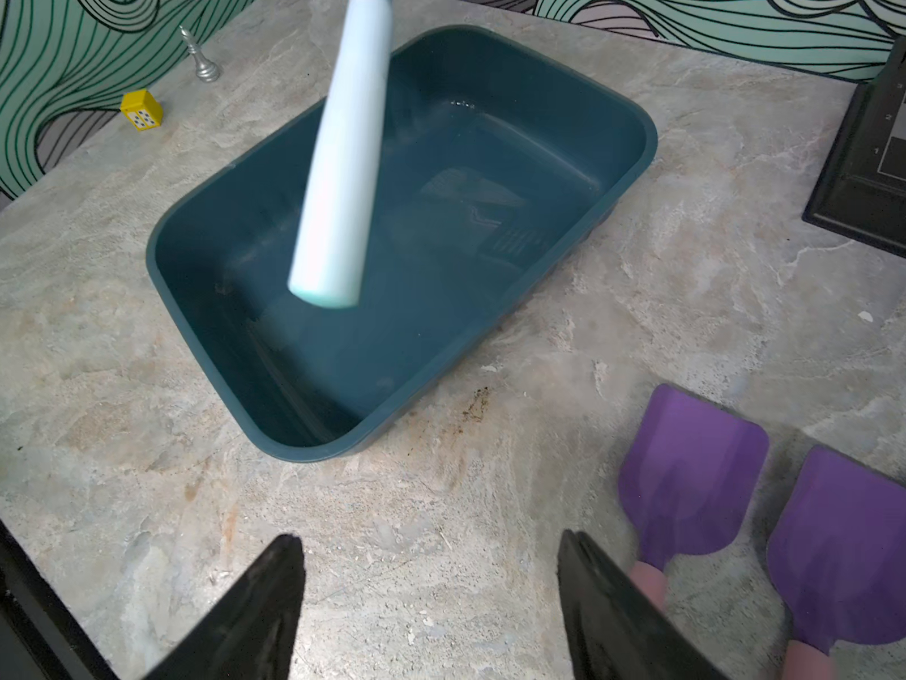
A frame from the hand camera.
Tell me whether the purple shovel is left or right of the end effector. Answer: Right, I think.
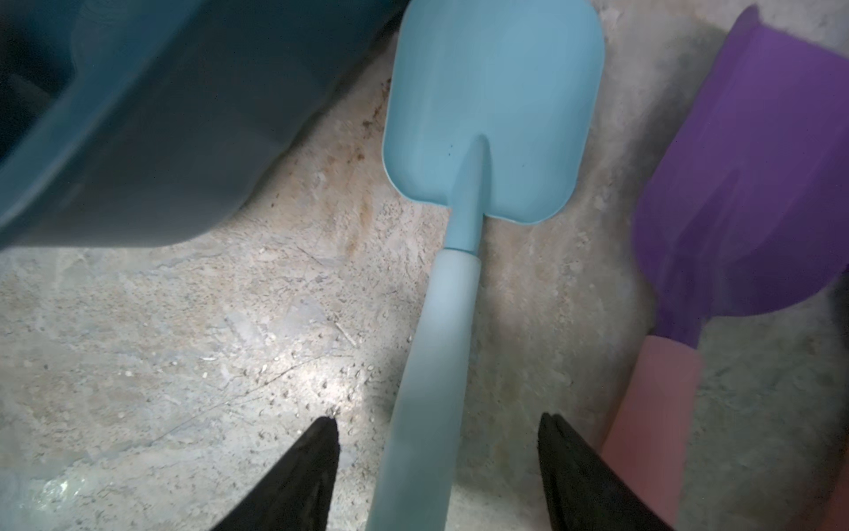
Tell me whether the light blue shovel at (491,109) is left or right of the end effector. Answer: Right, I think.
